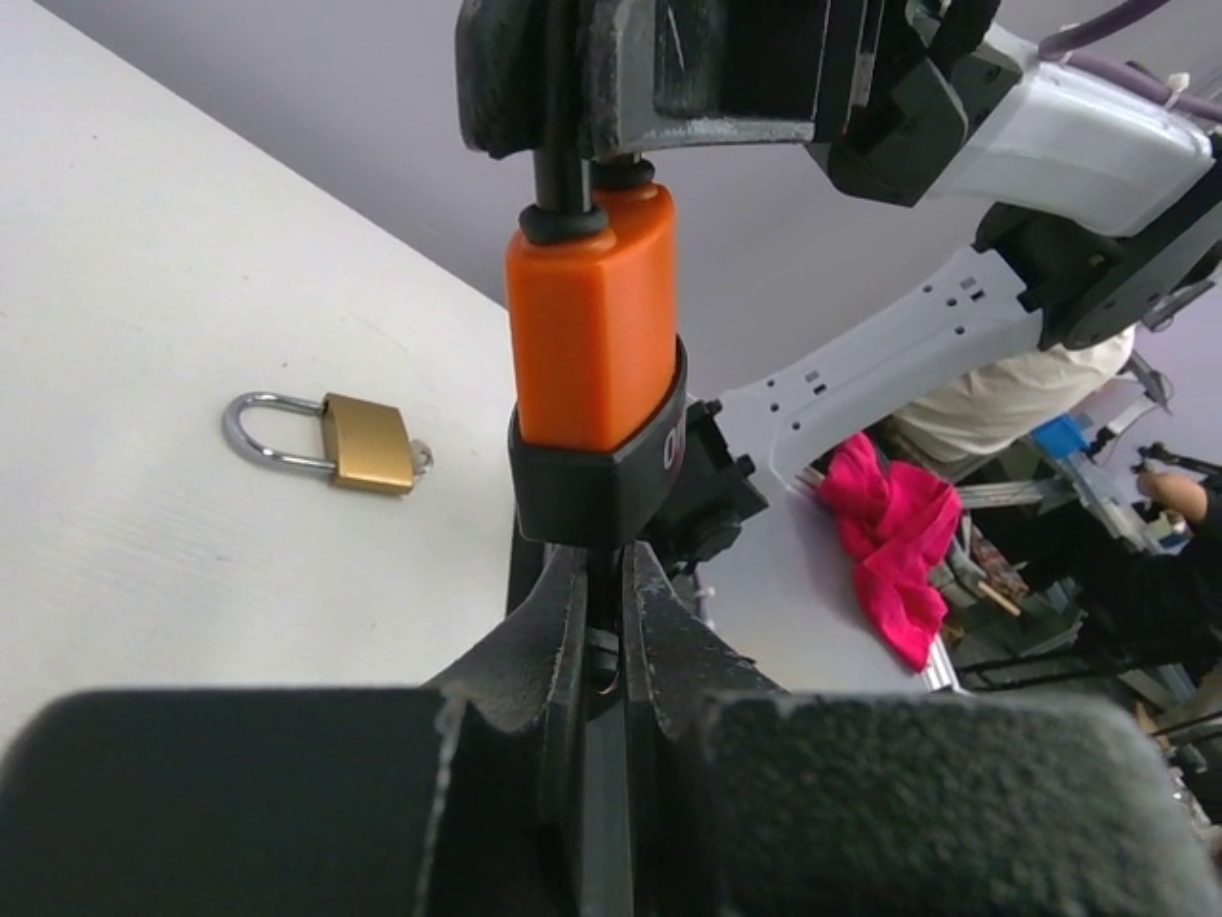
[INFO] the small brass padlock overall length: 5.1 inches
